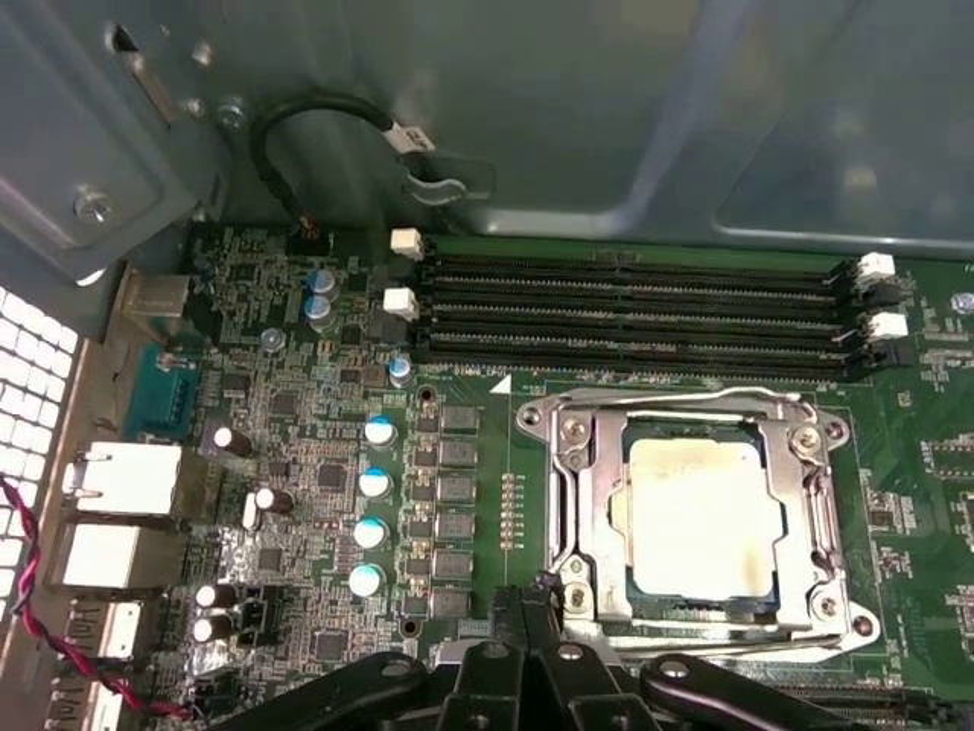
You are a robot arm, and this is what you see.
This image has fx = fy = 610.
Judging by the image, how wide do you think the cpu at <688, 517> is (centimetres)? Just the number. 4.9
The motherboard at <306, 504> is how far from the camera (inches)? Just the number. 6.9
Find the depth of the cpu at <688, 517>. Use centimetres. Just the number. 17.0
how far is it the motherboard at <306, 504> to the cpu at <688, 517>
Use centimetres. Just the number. 11.0
